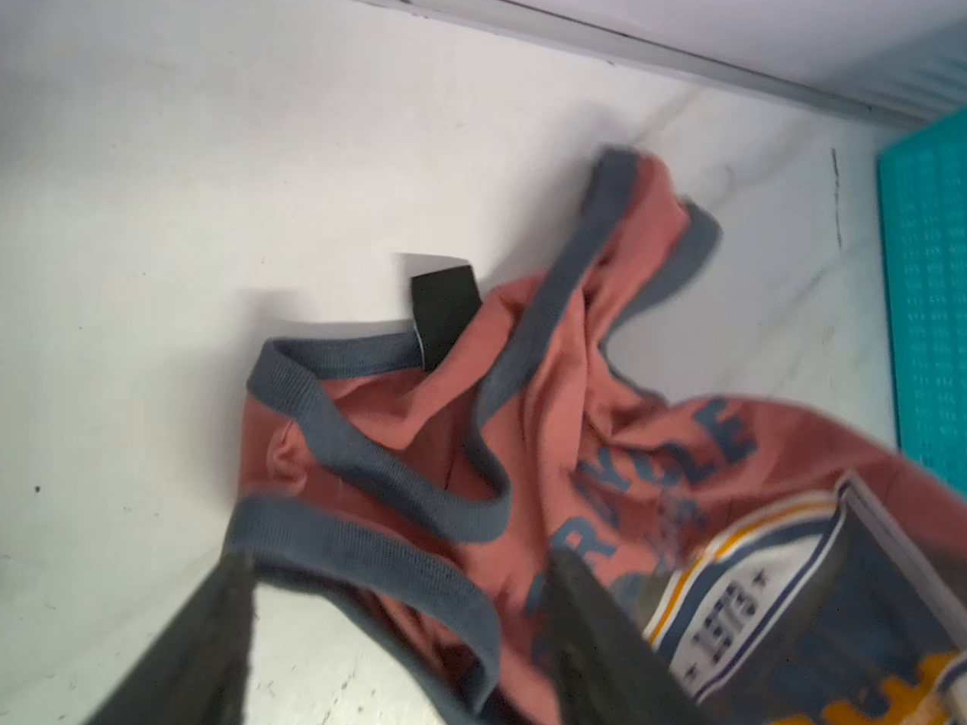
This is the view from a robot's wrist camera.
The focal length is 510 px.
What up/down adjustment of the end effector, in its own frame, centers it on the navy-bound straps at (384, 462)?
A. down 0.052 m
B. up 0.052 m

A

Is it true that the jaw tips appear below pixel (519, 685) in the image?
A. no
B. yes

A

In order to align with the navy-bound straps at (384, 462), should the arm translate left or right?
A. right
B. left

B

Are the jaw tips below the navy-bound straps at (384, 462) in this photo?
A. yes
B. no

A

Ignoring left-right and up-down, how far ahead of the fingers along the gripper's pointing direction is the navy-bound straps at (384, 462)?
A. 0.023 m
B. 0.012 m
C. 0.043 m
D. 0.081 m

D

